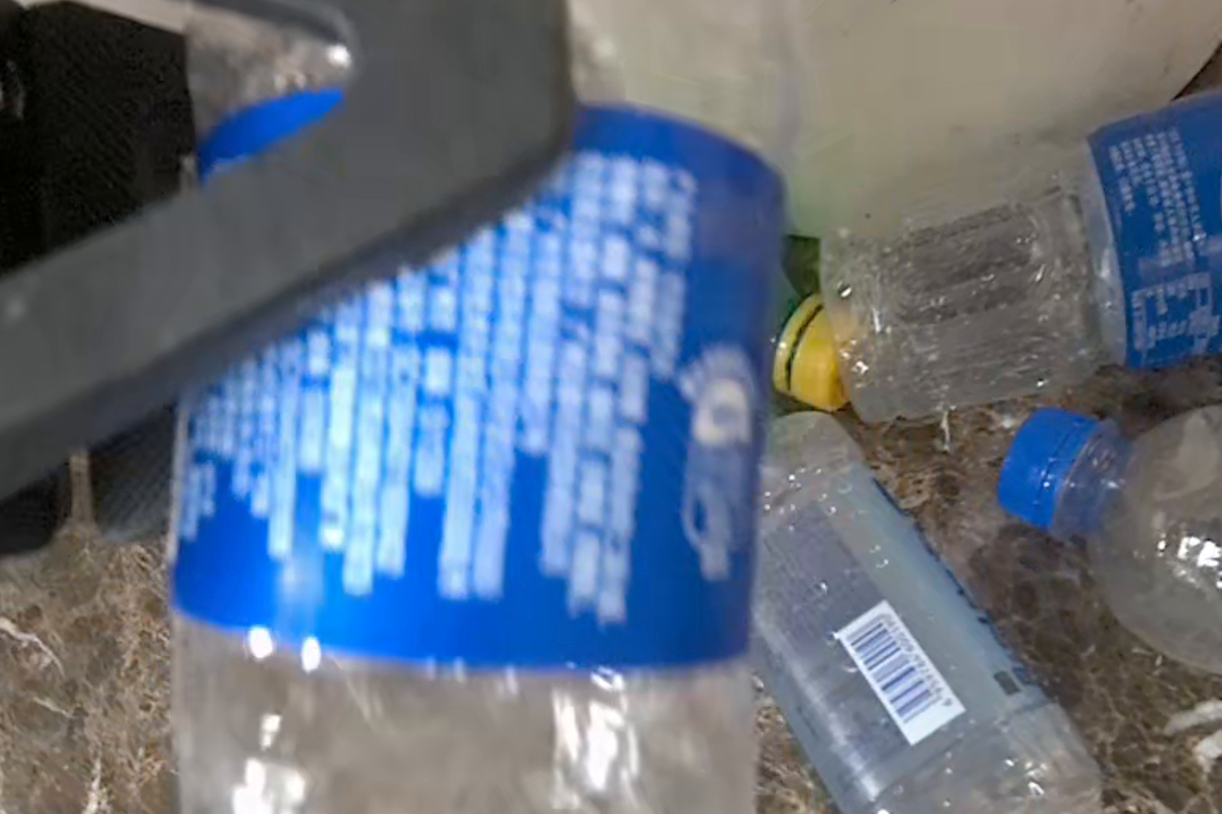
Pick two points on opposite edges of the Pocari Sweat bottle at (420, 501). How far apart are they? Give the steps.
Actual span ≈ 4.9 cm
Edges: (179, 490), (755, 517)
Apparent span = √((755 - 179)² + (517 - 490)²) = 577 px
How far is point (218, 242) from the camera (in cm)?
7.4
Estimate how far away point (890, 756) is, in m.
0.26
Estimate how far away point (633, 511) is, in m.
0.08
